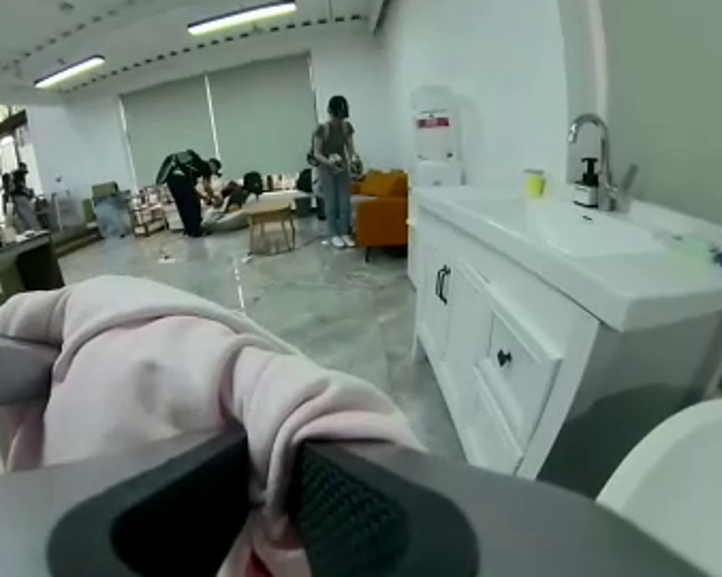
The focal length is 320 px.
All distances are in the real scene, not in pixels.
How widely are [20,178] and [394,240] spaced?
612.5 centimetres

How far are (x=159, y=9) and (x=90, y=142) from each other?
9.326 feet

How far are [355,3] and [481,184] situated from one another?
3.605 meters

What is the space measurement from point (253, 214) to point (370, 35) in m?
3.327

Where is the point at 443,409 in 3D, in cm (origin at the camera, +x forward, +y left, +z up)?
(128.3, -33.5, -47.1)

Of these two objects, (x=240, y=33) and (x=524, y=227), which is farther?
(x=240, y=33)

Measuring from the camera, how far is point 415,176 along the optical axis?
2.141 meters

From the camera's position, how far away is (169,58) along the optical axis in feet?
11.906

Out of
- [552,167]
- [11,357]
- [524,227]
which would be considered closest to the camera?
[11,357]

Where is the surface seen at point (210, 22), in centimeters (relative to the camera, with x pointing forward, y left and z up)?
(251.8, 140.8, 283.0)

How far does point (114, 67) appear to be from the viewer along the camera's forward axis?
3.370 meters

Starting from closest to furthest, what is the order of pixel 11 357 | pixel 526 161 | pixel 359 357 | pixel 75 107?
pixel 11 357 → pixel 526 161 → pixel 359 357 → pixel 75 107

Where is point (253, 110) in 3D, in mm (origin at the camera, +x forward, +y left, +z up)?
(4249, 1504, 2702)

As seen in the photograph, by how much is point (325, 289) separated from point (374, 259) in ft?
2.451

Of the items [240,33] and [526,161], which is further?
[240,33]

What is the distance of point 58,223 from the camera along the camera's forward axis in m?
4.076

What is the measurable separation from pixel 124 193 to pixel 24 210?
6.542 feet

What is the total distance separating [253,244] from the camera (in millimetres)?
3492

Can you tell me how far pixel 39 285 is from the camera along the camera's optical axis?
1584 millimetres

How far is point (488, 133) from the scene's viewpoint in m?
1.674

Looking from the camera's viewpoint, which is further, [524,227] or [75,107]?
[75,107]

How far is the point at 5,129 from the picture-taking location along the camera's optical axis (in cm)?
288.3

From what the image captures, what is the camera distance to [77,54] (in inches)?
97.14
